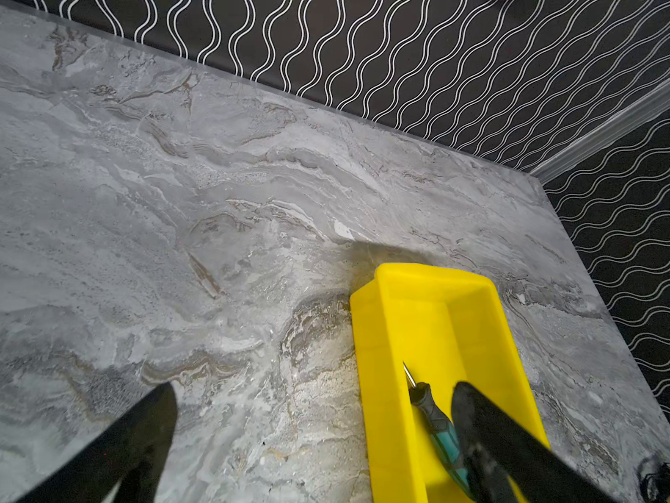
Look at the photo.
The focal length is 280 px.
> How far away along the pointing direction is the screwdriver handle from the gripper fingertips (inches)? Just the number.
4.6
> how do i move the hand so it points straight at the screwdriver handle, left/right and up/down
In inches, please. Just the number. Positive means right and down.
(+5.1, +8.0)
